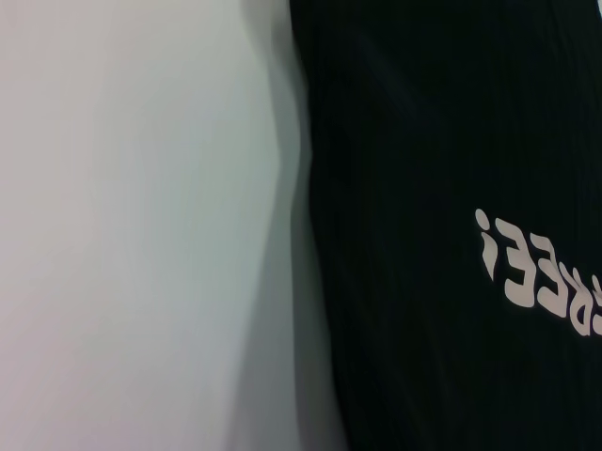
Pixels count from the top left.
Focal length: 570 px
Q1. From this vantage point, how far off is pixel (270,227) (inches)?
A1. 8.8 in

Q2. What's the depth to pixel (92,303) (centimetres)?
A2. 16.6 cm

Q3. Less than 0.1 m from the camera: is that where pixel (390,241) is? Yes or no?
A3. No

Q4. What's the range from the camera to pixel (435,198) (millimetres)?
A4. 306 mm

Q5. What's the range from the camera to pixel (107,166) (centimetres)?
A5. 18.3 cm

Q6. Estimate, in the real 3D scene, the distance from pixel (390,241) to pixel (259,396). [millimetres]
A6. 92 mm

